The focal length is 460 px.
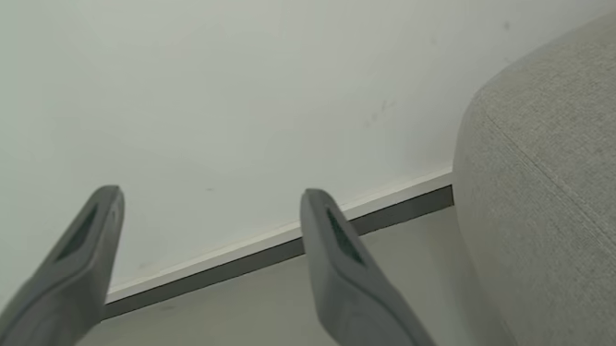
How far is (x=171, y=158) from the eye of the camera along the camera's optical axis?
27.34 inches

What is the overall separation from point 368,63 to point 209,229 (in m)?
0.379

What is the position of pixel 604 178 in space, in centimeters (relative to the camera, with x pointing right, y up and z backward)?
(16.7, -0.3, -29.0)

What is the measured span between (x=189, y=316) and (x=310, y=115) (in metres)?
0.434

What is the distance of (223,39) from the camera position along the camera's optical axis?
23.81 inches

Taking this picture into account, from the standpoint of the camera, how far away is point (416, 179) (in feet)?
2.483

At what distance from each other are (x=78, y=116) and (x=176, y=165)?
17.0 cm

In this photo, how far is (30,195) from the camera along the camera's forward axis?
70.7cm

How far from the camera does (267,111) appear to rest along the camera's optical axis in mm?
669

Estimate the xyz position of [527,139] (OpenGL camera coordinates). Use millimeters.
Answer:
(151, 23, -350)

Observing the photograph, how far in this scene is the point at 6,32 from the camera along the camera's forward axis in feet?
1.851

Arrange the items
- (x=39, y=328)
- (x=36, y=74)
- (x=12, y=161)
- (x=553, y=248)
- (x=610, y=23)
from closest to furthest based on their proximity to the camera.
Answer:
(x=39, y=328), (x=553, y=248), (x=610, y=23), (x=36, y=74), (x=12, y=161)

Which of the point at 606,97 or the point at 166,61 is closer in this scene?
the point at 606,97

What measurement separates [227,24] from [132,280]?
20.62 inches

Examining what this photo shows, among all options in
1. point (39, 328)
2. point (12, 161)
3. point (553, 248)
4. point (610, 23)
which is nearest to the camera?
point (39, 328)

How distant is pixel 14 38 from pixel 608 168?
0.670m

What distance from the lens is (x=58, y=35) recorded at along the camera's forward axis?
0.575 meters

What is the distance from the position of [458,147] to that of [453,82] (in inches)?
9.62

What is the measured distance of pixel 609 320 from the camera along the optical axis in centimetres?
26.1

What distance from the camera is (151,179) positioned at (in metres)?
0.712

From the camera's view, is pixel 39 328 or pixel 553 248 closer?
pixel 39 328

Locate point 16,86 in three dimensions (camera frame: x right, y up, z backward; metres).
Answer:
(-0.432, 0.131, -0.605)

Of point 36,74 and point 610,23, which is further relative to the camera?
point 36,74
